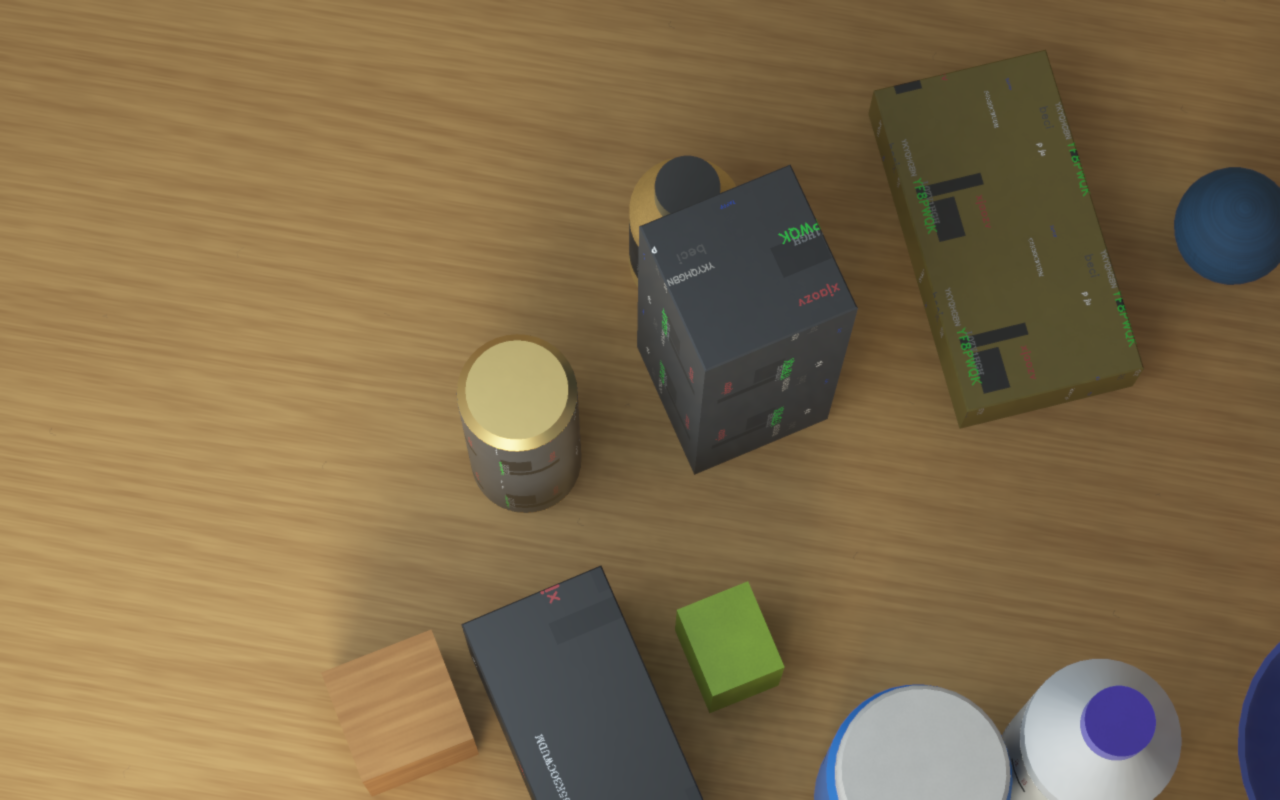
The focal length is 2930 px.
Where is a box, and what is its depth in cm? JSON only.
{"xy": [1004, 239], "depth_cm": 140.7}
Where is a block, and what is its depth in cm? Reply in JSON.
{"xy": [728, 647], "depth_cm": 133.8}
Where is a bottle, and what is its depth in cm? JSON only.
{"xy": [1094, 736], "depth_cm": 123.0}
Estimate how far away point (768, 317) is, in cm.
123.4
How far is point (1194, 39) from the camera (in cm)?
147.0
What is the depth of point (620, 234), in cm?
144.2
